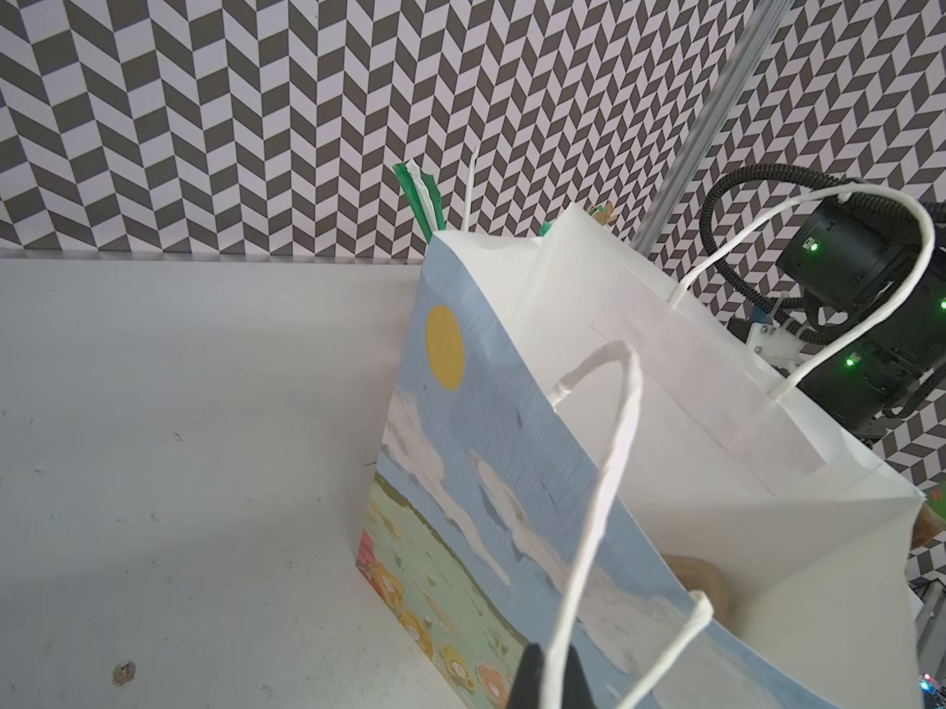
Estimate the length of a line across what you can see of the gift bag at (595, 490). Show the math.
Real span ≈ 30.3 cm
Edge pixels: (370, 493), (910, 486)
Apparent span = sqrt((910 - 370)^2 + (493 - 486)^2) = 540 px
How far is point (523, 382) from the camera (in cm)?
14.3
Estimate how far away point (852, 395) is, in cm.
31.2
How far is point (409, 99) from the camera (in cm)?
49.4
